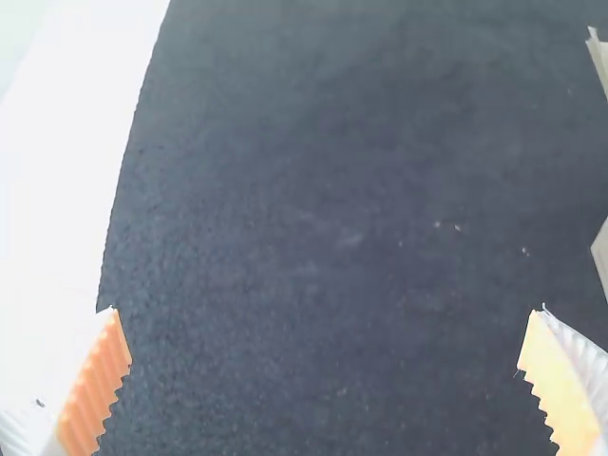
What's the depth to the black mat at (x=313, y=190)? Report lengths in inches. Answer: around 17.5 inches
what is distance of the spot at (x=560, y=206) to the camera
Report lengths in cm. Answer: around 41.8 centimeters
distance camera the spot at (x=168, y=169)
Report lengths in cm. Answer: around 47.5 centimeters
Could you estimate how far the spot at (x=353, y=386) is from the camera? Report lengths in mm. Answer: around 350 millimeters
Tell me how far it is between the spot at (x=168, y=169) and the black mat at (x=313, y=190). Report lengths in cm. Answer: around 14.4 centimeters
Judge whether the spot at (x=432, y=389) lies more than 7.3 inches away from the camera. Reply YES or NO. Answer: YES
